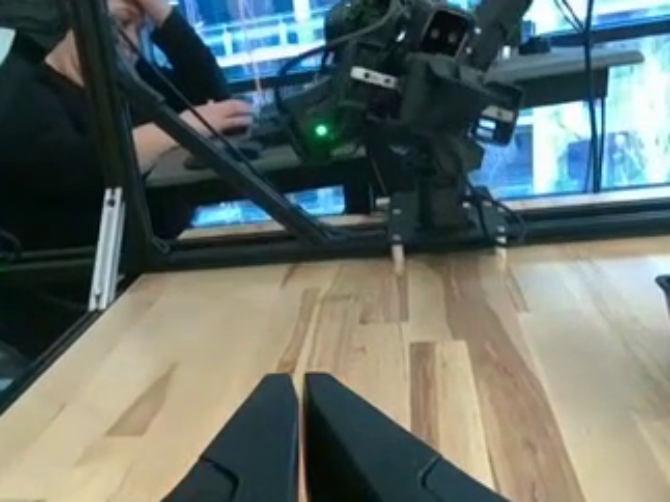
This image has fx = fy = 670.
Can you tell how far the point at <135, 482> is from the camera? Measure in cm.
40.3cm
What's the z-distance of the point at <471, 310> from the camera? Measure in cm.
60.6cm
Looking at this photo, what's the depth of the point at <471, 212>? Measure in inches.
30.6in
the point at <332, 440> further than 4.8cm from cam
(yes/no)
Yes
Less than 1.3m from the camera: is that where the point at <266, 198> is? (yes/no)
Yes
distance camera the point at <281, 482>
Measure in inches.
2.6in
